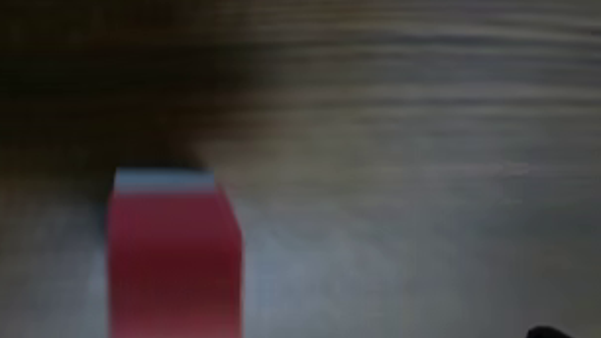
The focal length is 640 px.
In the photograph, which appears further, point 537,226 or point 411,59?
point 537,226

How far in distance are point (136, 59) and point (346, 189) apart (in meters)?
0.068

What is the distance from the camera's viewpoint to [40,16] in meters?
0.148

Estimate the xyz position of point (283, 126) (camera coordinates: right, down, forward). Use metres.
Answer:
(-0.005, -0.011, 0.172)

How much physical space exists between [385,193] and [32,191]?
3.80 inches

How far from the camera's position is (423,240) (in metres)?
0.192

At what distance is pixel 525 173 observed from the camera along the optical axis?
19.5 centimetres

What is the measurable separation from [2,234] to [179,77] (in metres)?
0.062

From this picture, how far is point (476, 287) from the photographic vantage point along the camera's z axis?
0.660 feet

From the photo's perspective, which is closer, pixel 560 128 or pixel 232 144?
pixel 232 144

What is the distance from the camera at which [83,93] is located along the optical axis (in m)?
0.155

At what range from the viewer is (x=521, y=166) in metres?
0.193

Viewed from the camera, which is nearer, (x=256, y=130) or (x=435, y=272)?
(x=256, y=130)

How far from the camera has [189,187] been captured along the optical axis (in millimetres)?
153

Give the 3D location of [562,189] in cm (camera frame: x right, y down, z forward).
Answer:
(7.5, 0.6, 19.9)

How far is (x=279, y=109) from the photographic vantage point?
0.559ft

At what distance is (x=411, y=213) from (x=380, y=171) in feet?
0.053
